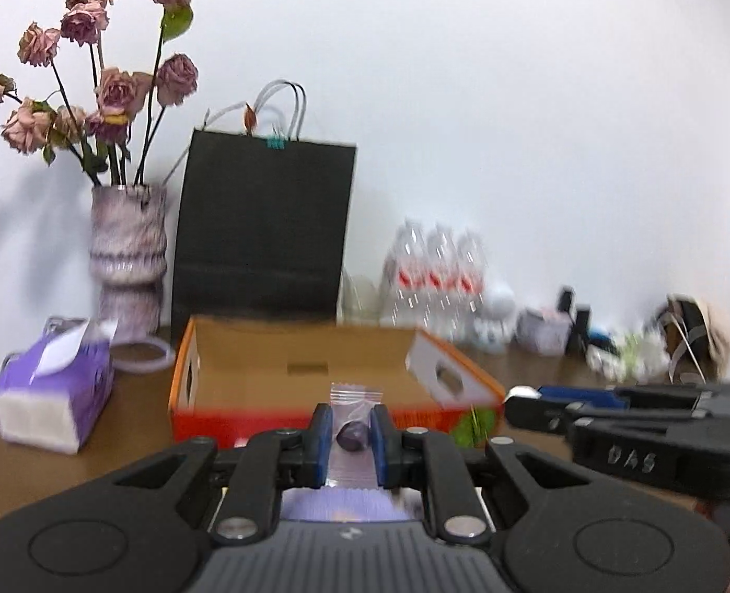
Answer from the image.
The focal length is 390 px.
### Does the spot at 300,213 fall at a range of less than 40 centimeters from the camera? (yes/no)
no

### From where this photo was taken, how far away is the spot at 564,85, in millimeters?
718 millimeters

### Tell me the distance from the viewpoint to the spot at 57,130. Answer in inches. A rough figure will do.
15 inches

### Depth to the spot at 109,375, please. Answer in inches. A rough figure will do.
14 inches

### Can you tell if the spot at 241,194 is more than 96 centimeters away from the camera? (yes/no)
no

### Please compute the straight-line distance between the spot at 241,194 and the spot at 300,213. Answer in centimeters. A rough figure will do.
9 centimeters

